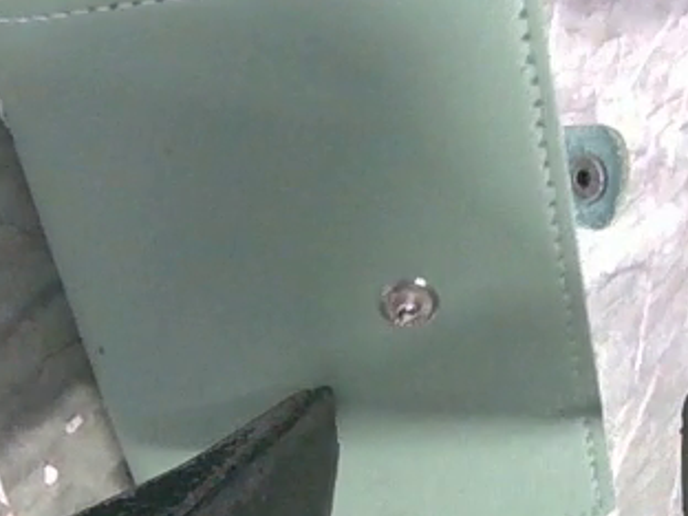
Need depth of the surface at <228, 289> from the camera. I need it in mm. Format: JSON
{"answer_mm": 153}

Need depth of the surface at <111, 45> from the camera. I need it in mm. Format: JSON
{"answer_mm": 141}

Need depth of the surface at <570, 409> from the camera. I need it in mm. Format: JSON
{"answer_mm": 154}

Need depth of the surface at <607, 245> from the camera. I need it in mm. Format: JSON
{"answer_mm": 274}

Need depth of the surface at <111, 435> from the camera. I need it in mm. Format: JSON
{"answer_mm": 176}

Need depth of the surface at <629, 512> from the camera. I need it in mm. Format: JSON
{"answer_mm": 320}

